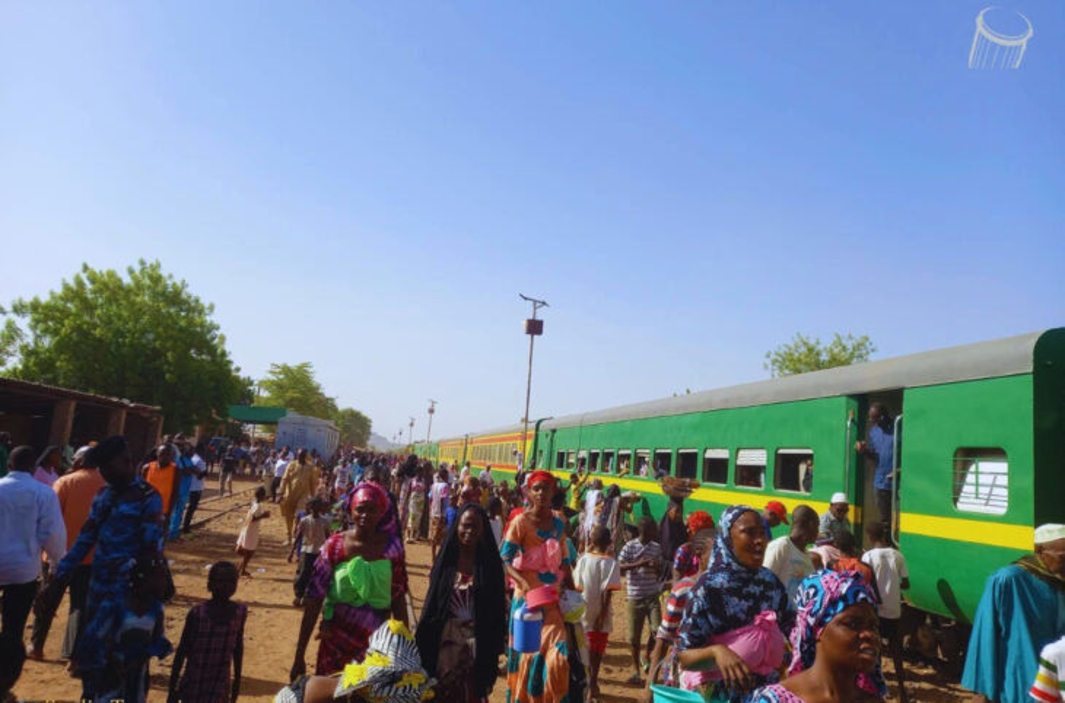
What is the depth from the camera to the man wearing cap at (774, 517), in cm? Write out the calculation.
Edge pixels: (771, 500), (781, 535)
True size across the line of sight: about 36.0 cm
Size in the image = sqrt((781 - 771)^2 + (535 - 500)^2) = 36 px
Focal length: about 710 px
Depth = focal length * true size / size in the image = 710 * 36.0 / 36 = 710.0 cm
